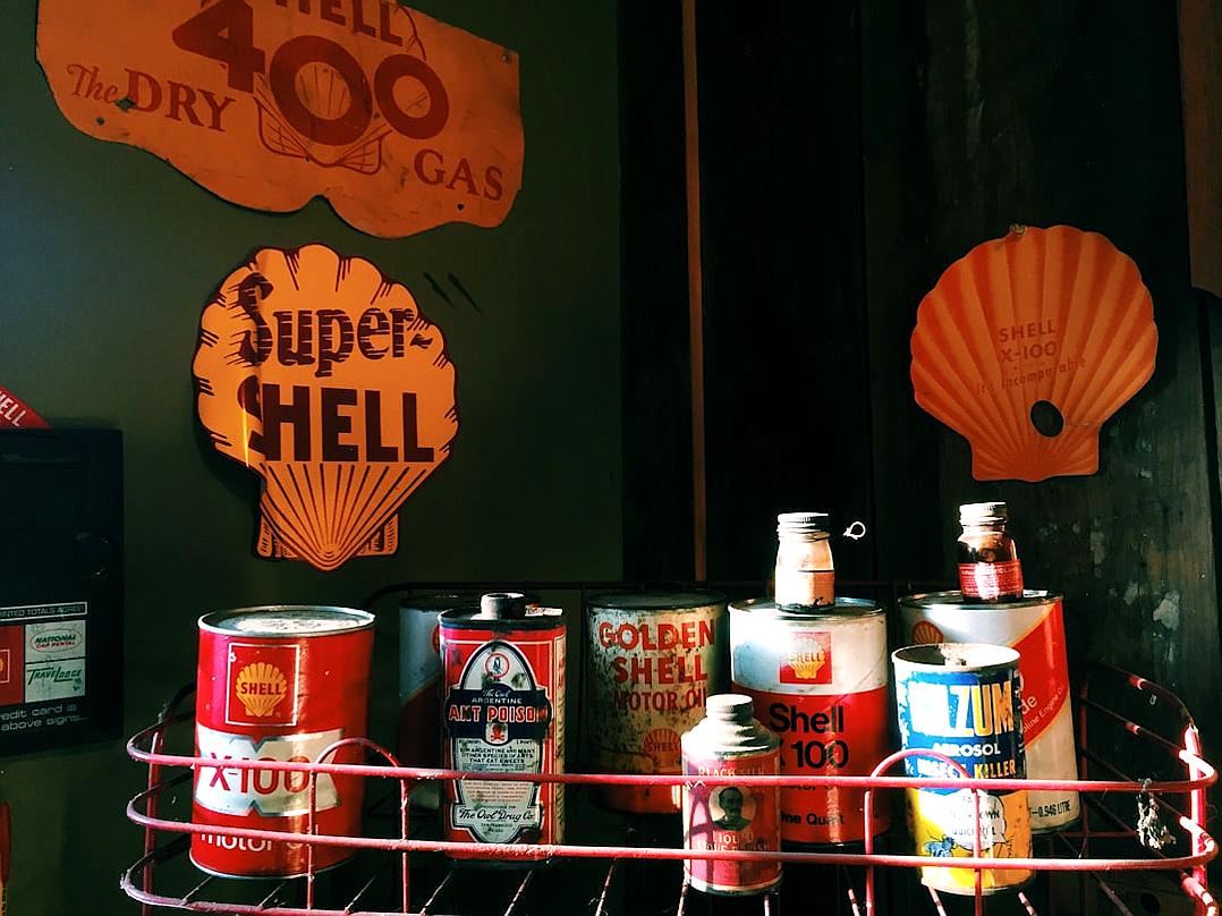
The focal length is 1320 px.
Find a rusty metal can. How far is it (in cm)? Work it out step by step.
Pixel: (277, 721)
Edges: (254, 878), (298, 605)
Apparent span = sqrt((298 - 254)**2 + (878 - 605)**2) = 277 px
Real span ~ 15.1 cm
Distance = focal length * real span / apparent span = 1320 * 15.1 / 277 = 72.0 cm
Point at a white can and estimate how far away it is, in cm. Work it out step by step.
Pixel: (817, 706)
Edges: (800, 611), (842, 842)
Apparent span = sqrt((842 - 800)**2 + (842 - 611)**2) = 235 px
Real span ~ 13.7 cm
Distance = focal length * real span / apparent span = 1320 * 13.7 / 235 = 77.0 cm
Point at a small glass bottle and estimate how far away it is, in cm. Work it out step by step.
Pixel: (987, 553)
Edges: (979, 502), (996, 600)
Apparent span = sqrt((996 - 979)**2 + (600 - 502)**2) = 99 px
Real span ~ 6.0 cm
Distance = focal length * real span / apparent span = 1320 * 6.0 / 99 = 80.0 cm
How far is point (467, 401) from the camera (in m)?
1.025
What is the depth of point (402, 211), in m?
0.990
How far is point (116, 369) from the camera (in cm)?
85.6
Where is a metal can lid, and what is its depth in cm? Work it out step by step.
Pixel: (286, 620)
Edges: (200, 621), (373, 619)
Apparent span = sqrt((373 - 200)**2 + (621 - 619)**2) = 173 px
Real span ~ 10.3 cm
Distance = focal length * real span / apparent span = 1320 * 10.3 / 173 = 78.6 cm
